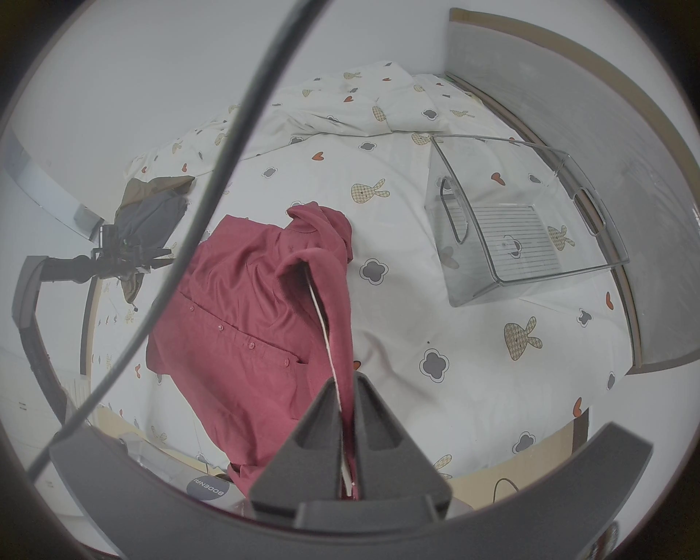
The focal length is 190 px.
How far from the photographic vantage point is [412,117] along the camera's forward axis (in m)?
0.39

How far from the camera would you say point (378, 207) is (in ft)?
1.17

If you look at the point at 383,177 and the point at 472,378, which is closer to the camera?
the point at 472,378

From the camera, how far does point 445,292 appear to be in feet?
0.92

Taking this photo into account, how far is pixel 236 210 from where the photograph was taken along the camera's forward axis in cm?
43.4

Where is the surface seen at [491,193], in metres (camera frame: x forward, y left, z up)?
(0.297, -0.281, 0.172)

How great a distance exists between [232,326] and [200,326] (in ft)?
0.30

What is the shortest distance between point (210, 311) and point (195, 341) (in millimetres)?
70

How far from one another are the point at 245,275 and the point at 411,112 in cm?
57.7

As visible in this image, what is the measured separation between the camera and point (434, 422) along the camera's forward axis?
8.56 inches

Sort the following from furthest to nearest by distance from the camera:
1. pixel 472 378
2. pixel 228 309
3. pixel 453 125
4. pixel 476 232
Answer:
1. pixel 453 125
2. pixel 228 309
3. pixel 472 378
4. pixel 476 232

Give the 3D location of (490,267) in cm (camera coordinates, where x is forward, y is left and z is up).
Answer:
(14.4, -12.6, 1.2)

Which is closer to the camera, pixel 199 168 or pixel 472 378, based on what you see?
pixel 472 378

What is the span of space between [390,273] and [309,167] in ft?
1.17

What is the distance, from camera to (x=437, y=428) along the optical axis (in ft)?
0.70

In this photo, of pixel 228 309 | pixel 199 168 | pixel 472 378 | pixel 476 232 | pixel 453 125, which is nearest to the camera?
pixel 476 232

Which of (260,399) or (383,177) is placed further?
(383,177)

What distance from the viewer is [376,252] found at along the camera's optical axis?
0.32 metres

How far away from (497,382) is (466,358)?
0.216 feet

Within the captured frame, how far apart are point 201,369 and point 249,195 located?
43.1 cm

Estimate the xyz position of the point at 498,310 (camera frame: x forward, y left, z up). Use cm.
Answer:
(25.4, -24.2, -4.7)

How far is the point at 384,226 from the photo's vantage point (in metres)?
0.34

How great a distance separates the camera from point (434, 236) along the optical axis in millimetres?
310
